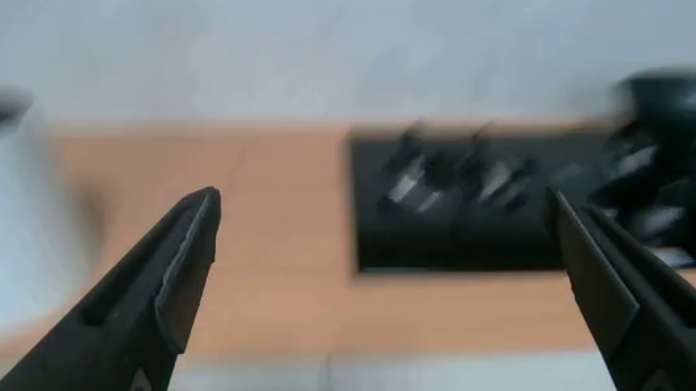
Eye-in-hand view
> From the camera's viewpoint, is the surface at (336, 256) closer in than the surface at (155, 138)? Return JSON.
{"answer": true}
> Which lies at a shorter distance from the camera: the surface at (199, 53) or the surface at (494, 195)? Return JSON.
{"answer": "surface at (494, 195)"}
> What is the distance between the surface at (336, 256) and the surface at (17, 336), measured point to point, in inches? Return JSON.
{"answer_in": 13.0}
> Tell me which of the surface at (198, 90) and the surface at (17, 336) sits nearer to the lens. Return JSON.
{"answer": "surface at (17, 336)"}
